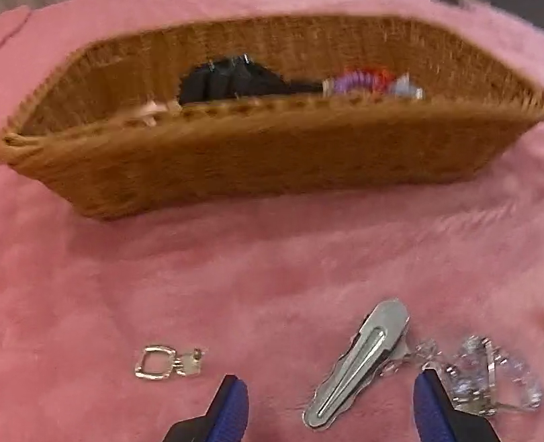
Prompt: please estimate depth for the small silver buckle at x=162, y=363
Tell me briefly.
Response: 14.2 cm.

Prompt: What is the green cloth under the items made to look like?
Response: The cloth isn't green; it is pink and looks soft and plush.

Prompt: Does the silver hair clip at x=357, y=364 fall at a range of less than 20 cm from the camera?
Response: Yes.

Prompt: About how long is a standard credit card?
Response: A standard credit card is about 8.6 centimetres long.

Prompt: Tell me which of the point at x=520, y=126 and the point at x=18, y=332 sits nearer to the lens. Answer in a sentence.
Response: The point at x=18, y=332 is nearer.

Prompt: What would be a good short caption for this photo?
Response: Hair accessories and a basket on pink fabric

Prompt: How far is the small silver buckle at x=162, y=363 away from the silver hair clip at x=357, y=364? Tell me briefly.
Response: Roughly 7.1 cm in a straight line.

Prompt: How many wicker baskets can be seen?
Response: There is one wicker basket.

